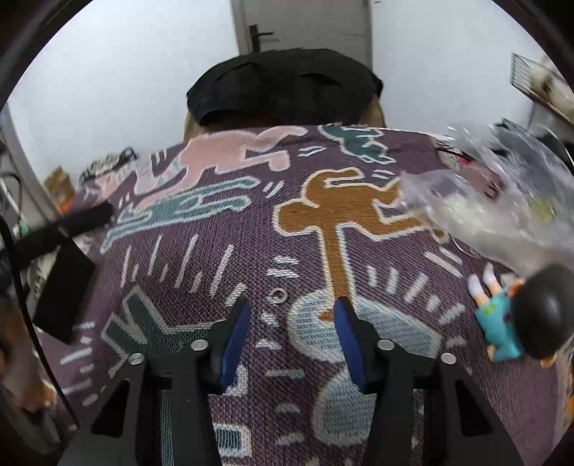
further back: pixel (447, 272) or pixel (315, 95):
pixel (315, 95)
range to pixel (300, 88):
411 millimeters
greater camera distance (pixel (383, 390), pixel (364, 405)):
pixel (364, 405)
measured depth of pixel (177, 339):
145 millimeters
